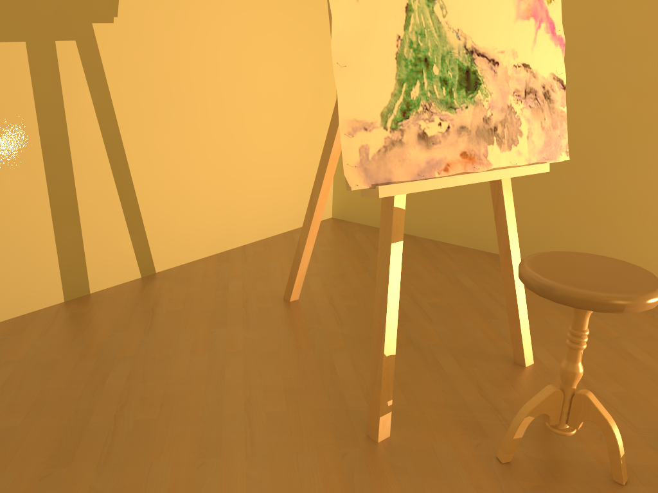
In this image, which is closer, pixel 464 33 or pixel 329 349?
pixel 464 33

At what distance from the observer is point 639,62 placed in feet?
8.95

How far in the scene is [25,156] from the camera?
7.34 ft

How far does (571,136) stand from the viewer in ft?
9.78

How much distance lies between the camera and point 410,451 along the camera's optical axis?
1.61 metres

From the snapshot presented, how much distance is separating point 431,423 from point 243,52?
2187 millimetres

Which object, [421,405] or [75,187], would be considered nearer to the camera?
[421,405]

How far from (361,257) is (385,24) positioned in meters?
1.86

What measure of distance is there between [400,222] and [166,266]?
5.49 ft

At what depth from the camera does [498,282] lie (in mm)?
2915

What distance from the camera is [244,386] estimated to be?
6.24 feet

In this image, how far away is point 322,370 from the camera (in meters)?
2.02

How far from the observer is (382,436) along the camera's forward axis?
165 cm

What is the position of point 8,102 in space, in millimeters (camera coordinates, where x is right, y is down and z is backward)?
(-1208, -543, -2145)

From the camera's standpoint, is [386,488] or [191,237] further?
[191,237]

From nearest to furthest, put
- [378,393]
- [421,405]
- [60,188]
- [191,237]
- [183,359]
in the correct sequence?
[378,393], [421,405], [183,359], [60,188], [191,237]

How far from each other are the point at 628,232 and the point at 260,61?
7.06 ft

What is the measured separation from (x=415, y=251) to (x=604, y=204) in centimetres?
104

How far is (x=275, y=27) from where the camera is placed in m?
3.20

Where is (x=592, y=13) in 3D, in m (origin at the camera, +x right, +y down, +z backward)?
(1.29, -1.15, -2.80)

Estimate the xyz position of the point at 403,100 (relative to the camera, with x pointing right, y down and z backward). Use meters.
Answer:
(0.20, -0.39, -1.52)

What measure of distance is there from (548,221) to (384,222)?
1.86 meters

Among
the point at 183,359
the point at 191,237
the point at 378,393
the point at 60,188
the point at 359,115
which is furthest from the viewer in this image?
the point at 191,237
